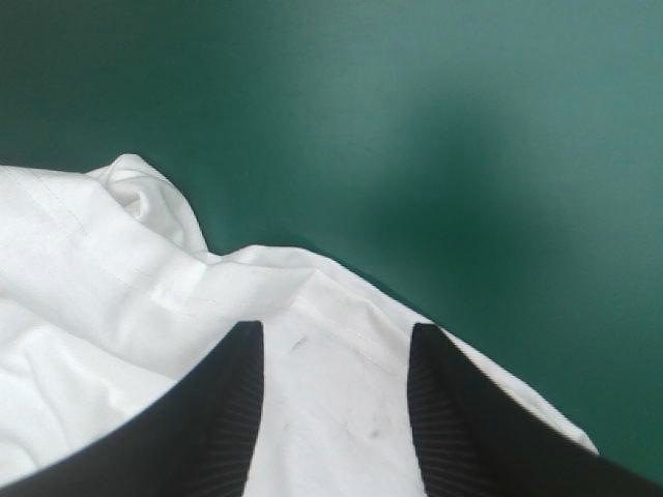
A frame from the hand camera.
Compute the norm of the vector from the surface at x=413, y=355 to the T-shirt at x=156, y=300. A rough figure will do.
around 13 cm
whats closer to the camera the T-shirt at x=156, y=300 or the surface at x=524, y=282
the surface at x=524, y=282
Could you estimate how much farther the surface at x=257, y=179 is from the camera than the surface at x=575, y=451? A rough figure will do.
around 13 cm
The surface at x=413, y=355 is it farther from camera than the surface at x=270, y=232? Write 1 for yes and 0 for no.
0
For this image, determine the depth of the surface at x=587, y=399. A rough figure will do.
around 19 cm
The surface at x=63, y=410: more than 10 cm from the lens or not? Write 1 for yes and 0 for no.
1
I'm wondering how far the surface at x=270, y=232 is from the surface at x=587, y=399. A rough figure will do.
around 13 cm
